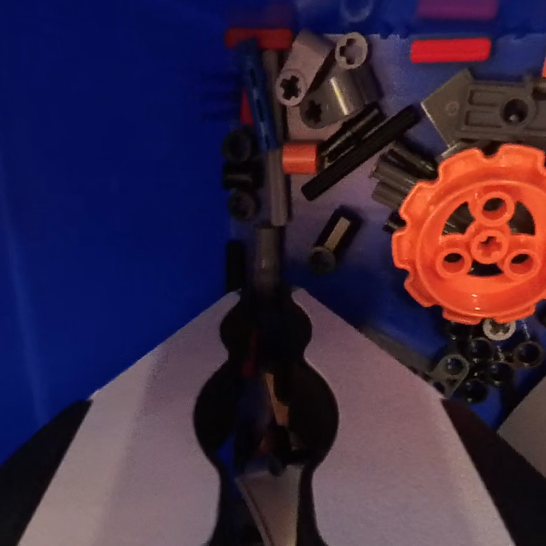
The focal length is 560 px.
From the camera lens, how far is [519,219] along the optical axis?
124mm

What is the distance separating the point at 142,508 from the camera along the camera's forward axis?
0.07 metres

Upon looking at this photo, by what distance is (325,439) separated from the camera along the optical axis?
9.2 cm

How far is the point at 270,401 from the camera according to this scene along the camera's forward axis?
0.488 ft

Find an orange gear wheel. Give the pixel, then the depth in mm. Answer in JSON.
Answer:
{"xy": [488, 235], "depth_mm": 122}

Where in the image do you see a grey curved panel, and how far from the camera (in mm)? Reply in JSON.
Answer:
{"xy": [271, 501], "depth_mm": 148}

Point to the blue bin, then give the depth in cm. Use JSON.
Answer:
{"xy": [51, 132], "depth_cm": 8.6}

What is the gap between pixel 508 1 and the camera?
105mm

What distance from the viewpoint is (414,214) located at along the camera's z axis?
0.13 m

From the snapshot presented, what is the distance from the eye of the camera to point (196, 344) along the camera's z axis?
10.8 centimetres
